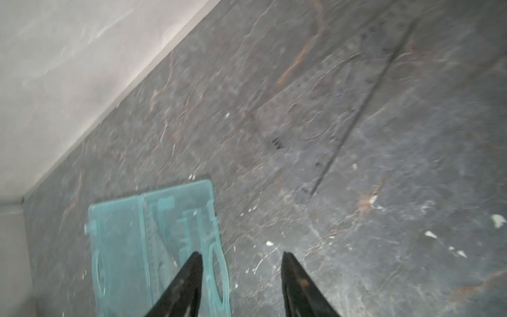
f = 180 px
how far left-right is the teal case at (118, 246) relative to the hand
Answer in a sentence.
The TCP must translate sideways to align with the teal case at (118, 246), by 24.8 centimeters to the left.

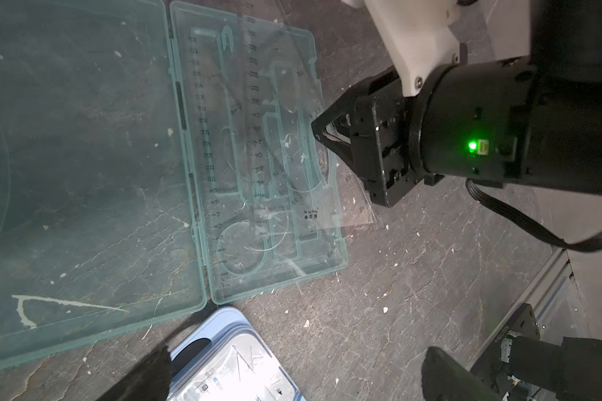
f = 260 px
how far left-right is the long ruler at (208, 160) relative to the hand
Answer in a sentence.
The TCP must translate sideways to align with the long ruler at (208, 160), by 8.1 centimeters to the left.

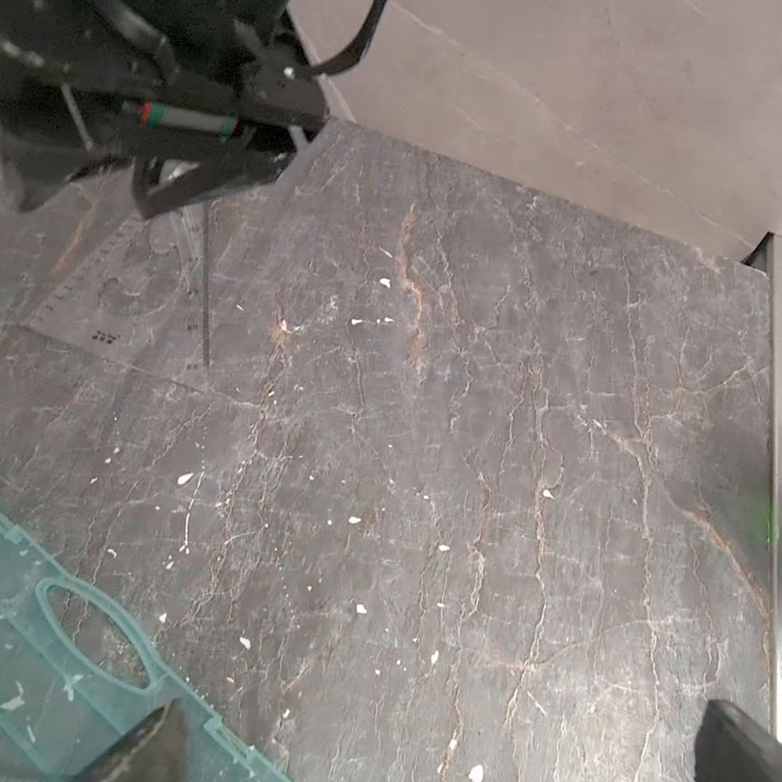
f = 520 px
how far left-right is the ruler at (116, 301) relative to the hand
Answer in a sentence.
The TCP must translate sideways to align with the ruler at (116, 301), by 23.0 centimeters to the left.

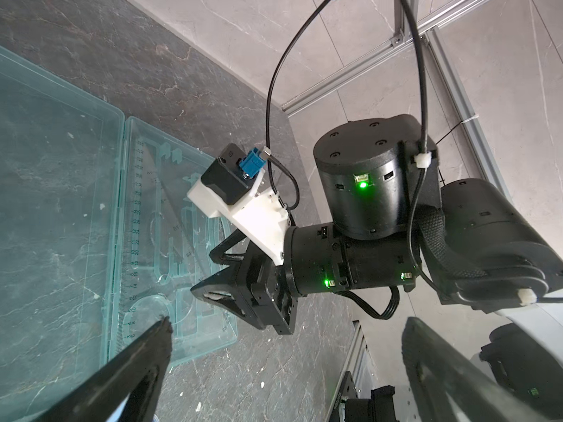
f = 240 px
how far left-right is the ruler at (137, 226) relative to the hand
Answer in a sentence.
The TCP must translate sideways to align with the ruler at (137, 226), by 15.9 centimeters to the left.

